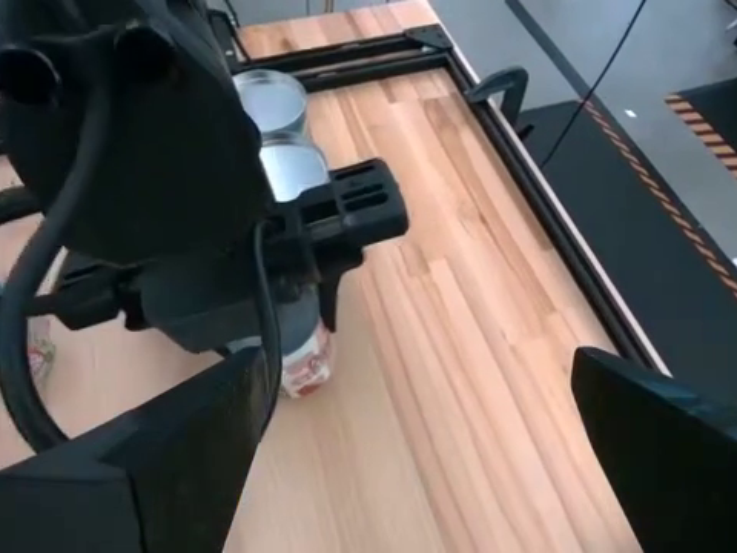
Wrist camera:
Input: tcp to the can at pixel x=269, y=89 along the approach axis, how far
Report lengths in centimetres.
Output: 30.3 cm forward.
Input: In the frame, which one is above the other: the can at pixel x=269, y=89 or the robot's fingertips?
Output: The can at pixel x=269, y=89.
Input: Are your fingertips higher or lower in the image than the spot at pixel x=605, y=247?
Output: Lower.
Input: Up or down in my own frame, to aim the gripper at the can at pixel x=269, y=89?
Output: Up.
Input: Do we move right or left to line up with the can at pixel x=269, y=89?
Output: Left.
